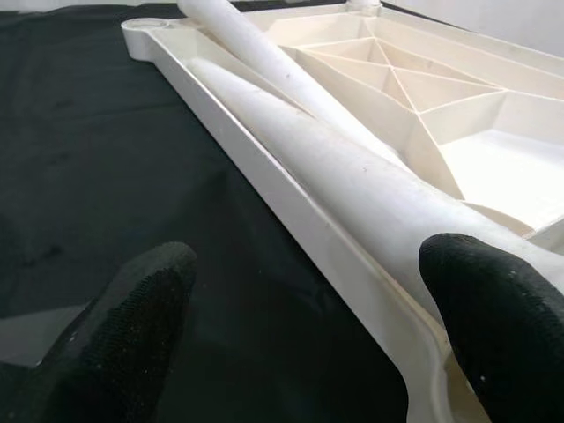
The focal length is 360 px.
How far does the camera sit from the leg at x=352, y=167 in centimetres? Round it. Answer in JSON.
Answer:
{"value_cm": 15}
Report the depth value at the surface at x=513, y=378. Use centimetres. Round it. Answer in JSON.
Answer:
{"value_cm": 6}
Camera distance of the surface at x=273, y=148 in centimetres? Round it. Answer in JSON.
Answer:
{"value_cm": 18}
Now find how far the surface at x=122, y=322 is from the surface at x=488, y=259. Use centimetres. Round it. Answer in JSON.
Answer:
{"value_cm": 8}
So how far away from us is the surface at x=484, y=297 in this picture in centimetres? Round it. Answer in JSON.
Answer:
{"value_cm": 7}
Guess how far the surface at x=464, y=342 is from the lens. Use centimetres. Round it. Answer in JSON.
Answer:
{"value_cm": 8}
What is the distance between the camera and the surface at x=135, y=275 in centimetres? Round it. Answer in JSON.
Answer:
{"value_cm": 8}
